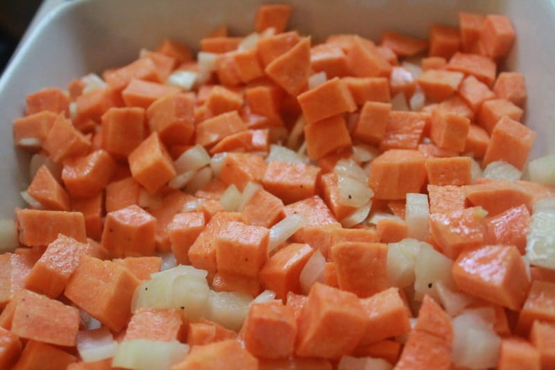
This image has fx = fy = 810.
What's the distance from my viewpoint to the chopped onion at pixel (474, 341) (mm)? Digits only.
231
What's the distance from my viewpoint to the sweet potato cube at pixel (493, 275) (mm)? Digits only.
234
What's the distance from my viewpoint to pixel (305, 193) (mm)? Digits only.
303
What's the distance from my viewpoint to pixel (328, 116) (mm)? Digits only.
310
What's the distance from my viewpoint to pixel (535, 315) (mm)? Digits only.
234
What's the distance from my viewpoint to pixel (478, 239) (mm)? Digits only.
243
